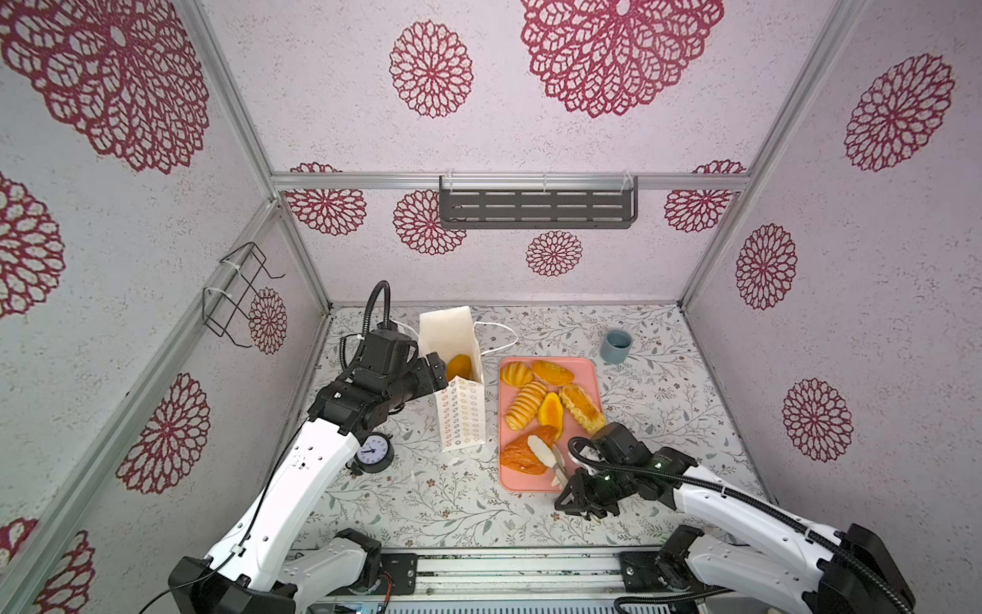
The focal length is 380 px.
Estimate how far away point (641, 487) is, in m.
0.597
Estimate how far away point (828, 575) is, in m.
0.410
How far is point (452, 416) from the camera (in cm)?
82.4
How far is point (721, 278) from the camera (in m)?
1.113
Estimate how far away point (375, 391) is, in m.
0.543
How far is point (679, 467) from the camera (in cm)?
58.2
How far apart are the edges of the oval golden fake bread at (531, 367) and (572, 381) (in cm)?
11.3
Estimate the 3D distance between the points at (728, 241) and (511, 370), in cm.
70.9
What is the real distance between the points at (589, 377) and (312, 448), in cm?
77.3
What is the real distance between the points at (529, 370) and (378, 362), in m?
0.556
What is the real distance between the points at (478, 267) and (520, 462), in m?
0.602
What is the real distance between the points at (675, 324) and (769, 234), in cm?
35.4
